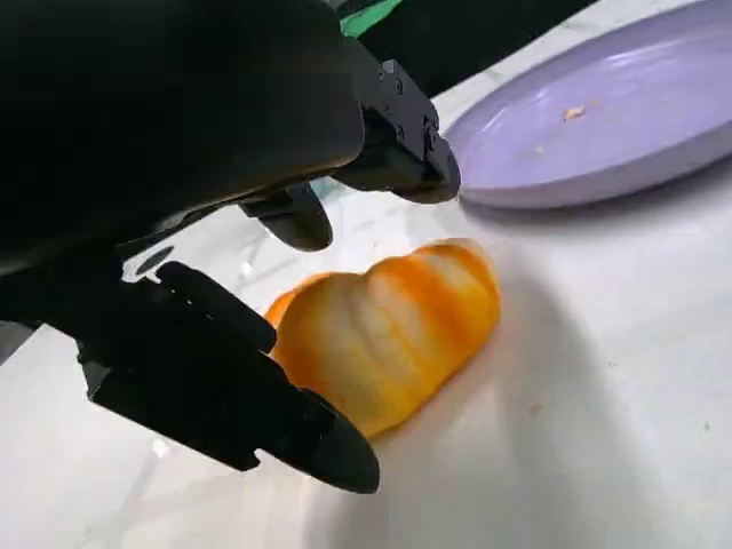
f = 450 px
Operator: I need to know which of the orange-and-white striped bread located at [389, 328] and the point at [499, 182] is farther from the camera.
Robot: the point at [499, 182]
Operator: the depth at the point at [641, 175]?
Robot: about 173 mm
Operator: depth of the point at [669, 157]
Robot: about 165 mm
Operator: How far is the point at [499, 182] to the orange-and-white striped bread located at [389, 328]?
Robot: about 153 mm
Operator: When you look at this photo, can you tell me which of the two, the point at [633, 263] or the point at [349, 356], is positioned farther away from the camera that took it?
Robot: the point at [633, 263]
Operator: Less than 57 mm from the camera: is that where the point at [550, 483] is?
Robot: no
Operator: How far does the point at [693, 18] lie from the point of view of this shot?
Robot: about 266 mm
